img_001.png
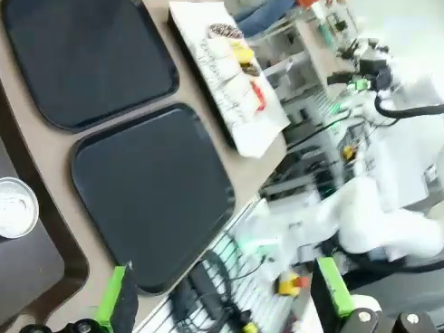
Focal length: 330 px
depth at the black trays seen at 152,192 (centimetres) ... 52.7
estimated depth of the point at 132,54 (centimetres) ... 57.3
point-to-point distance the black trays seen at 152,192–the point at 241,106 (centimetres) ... 35.2
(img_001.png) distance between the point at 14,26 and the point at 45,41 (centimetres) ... 5.6
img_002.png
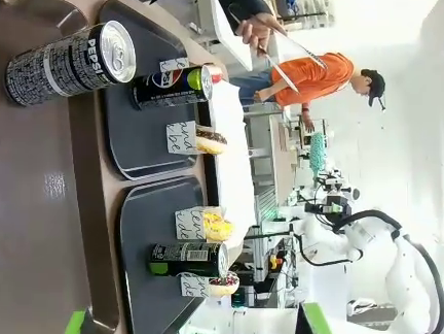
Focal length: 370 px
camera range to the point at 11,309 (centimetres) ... 27.7
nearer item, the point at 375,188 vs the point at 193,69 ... point at 193,69
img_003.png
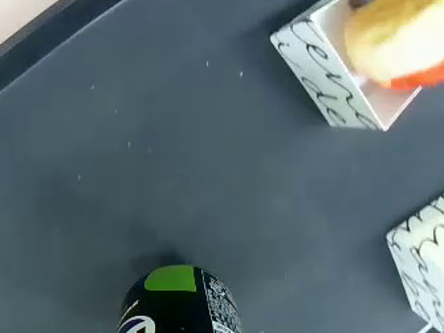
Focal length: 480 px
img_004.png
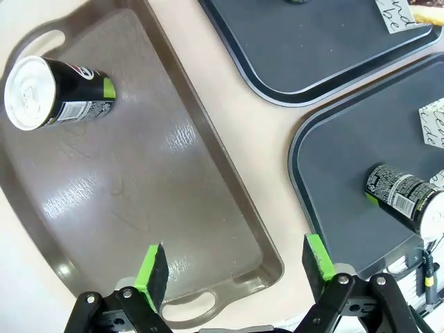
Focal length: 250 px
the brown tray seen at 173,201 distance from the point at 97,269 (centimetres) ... 15.8
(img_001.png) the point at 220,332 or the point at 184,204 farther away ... point at 220,332
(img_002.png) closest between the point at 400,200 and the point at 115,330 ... point at 115,330
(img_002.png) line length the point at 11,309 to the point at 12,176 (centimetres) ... 12.2
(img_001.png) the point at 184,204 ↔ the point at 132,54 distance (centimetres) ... 29.4
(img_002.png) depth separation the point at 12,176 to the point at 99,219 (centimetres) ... 9.8
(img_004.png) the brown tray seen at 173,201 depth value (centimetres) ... 27.6
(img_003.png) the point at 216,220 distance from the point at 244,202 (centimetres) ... 1.6
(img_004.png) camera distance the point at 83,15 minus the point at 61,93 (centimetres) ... 6.8
